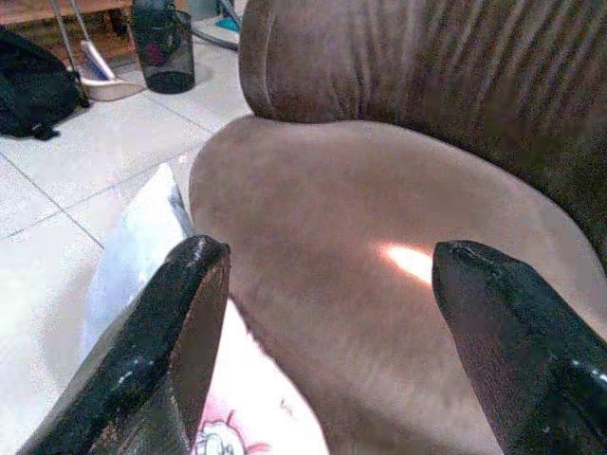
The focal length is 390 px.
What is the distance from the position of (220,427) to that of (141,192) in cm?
37.1

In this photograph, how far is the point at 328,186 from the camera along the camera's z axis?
0.540 metres

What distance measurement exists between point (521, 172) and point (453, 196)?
18.9cm

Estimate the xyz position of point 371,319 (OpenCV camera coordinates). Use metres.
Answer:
(0.073, 0.103, 0.413)

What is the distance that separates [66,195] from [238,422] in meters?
0.969

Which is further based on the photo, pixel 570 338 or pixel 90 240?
pixel 90 240

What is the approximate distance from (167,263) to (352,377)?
361 mm

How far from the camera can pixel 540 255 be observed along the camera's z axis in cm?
51.0

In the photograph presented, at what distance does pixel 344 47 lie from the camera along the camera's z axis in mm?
677

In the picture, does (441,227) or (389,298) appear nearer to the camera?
(389,298)

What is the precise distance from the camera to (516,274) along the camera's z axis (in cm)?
7.5

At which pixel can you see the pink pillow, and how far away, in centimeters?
[255, 417], 38.9 centimeters

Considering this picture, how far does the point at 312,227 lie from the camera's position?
1.595 ft

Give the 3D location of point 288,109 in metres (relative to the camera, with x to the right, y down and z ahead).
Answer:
(-0.027, -0.210, 0.707)

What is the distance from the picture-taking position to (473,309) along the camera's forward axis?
83mm

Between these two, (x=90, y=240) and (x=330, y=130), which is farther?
(x=90, y=240)

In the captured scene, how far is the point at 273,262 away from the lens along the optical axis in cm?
46.4

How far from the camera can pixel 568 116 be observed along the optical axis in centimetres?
58.8
